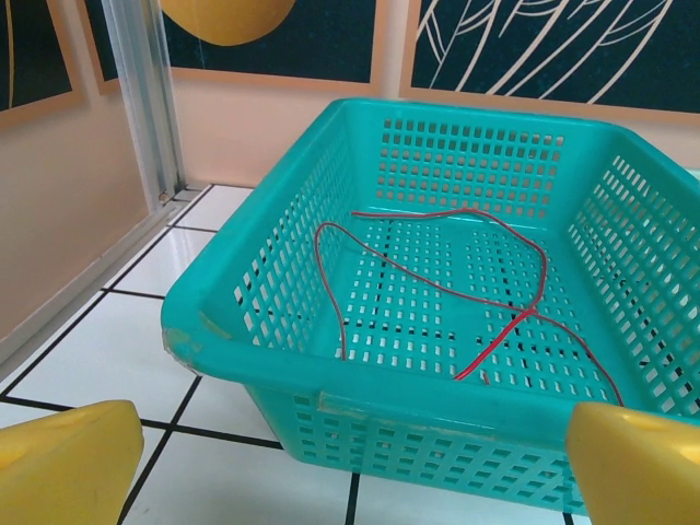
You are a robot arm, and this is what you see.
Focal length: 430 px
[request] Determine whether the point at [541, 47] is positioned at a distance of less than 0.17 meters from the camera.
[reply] no
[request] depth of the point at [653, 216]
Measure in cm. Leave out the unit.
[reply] 28.7
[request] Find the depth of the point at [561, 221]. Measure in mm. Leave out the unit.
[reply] 406
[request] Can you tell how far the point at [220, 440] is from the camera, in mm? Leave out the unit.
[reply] 221
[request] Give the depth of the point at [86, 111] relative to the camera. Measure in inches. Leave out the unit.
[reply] 15.3
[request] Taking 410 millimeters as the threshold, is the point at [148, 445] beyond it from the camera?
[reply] no
